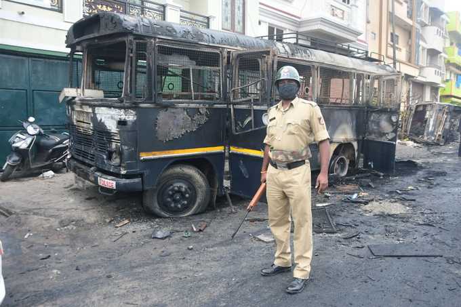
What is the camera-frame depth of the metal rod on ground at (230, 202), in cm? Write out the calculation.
Edges: (224, 188), (234, 213)
Actual size across the view ~ 41.7 cm
Size in the image = sqrt((234 - 224)**2 + (213 - 188)**2) = 27 px
Focal length ~ 390 px
Distance = focal length * actual size / size in the image = 390 * 41.7 / 27 = 602.3 cm
